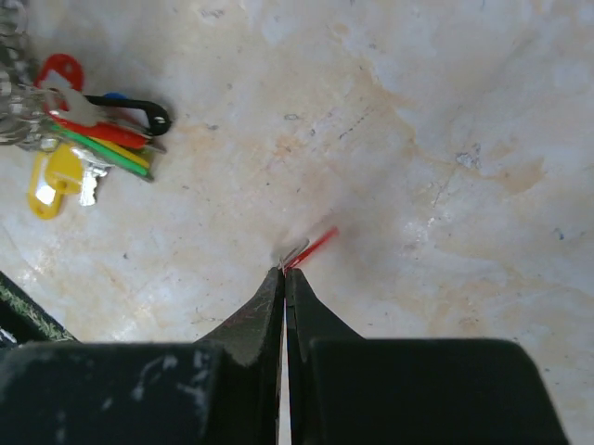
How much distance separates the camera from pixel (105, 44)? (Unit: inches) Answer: 7.5 inches
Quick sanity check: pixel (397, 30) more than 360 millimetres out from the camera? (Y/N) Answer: N
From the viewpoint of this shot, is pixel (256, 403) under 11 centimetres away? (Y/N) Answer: Y
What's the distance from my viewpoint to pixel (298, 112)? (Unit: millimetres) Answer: 180 millimetres
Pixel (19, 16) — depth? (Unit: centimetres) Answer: 19.3 centimetres
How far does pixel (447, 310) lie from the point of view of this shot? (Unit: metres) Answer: 0.195 metres
